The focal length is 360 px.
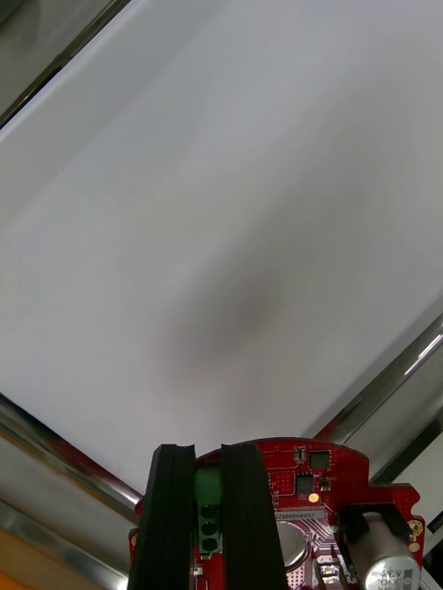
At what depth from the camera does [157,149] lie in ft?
0.505

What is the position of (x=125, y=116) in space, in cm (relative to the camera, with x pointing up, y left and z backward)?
(7.0, 3.6, -14.9)

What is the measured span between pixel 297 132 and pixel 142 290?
0.330 ft

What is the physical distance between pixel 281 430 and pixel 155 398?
2.79 inches

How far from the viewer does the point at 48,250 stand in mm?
155

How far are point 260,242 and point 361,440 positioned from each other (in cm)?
11.8

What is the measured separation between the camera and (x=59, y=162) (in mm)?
148

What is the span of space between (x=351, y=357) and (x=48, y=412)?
15.5 centimetres

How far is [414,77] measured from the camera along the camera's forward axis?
167mm

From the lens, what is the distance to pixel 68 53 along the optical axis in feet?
0.451

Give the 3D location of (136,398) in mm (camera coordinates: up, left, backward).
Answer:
(-55, 37, -176)

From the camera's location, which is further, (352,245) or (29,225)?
(352,245)

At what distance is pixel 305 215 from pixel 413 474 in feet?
0.583

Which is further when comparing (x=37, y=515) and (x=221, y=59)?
(x=37, y=515)

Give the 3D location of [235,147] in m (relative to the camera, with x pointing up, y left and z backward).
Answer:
(0.061, -0.010, -0.160)

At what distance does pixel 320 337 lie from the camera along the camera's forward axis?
0.188 m

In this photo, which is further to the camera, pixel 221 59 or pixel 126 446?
pixel 126 446

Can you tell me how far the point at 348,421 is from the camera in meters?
0.198

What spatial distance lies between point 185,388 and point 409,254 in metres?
0.133

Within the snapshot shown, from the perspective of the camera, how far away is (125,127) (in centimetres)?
15.0

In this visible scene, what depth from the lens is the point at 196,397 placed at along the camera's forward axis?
18.2 cm
